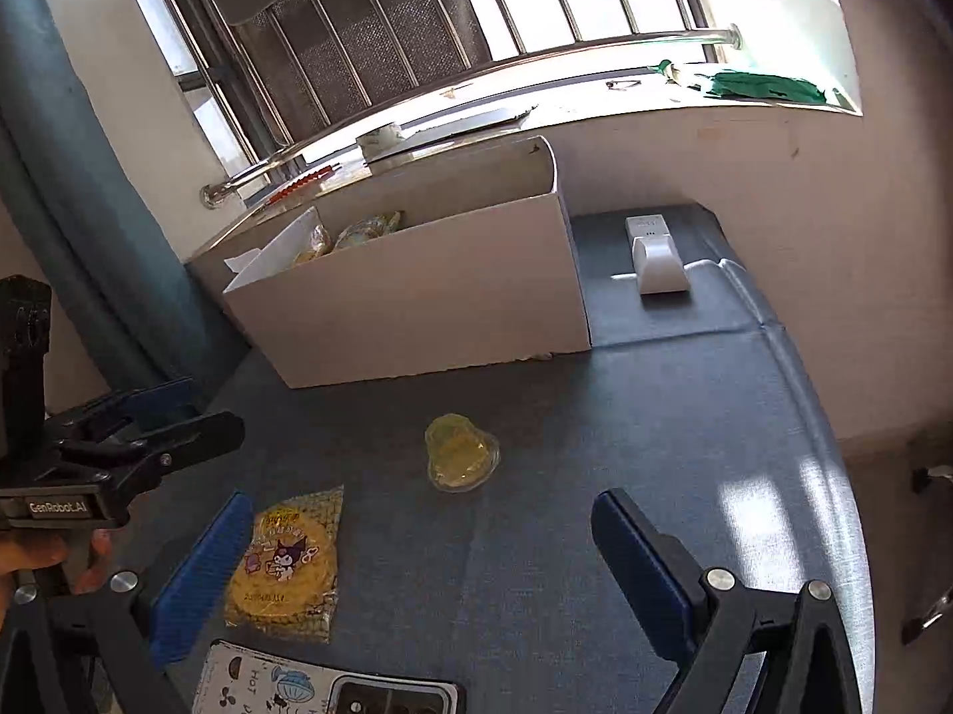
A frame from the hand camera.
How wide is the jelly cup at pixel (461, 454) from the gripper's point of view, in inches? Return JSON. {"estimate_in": 1.8}
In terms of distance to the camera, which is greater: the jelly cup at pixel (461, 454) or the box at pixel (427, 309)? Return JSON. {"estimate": "box"}
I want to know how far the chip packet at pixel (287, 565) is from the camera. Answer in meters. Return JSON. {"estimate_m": 0.217}
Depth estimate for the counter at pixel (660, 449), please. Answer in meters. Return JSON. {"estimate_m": 0.199}
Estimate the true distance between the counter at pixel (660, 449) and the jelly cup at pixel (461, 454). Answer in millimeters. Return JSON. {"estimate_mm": 117}
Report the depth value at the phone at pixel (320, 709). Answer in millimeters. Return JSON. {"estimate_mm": 148}
